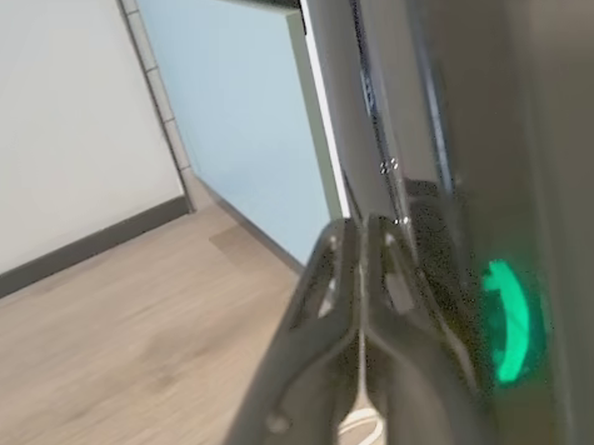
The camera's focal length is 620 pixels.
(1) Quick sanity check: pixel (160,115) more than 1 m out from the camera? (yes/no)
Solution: Yes
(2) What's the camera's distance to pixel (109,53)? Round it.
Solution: Approximately 1.2 m.
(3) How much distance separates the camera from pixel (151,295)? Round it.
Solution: Its depth is about 1.1 m.
